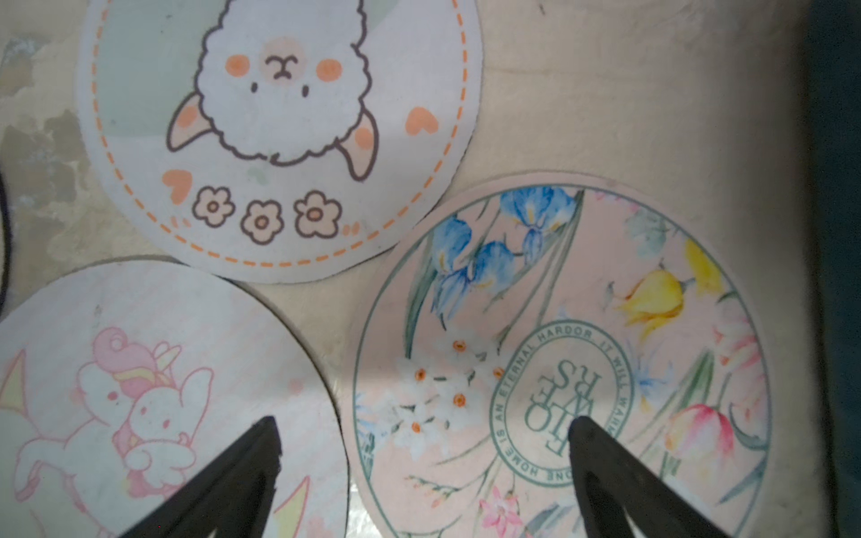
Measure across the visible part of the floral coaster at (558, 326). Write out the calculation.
Real span ≈ 17.3 cm
Opposite edges: (355, 355), (762, 355)
Apparent span = 762 - 355 = 407 px
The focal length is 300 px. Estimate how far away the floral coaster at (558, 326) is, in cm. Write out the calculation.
Depth = focal length · real span / apparent span = 300 · 17.3 / 407 = 12.8 cm
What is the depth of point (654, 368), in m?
0.13
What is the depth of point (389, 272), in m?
0.13
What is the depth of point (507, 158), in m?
0.13
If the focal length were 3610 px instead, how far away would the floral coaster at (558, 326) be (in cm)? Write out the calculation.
Depth = focal length · real span / apparent span = 3610 · 17.3 / 407 = 153.4 cm
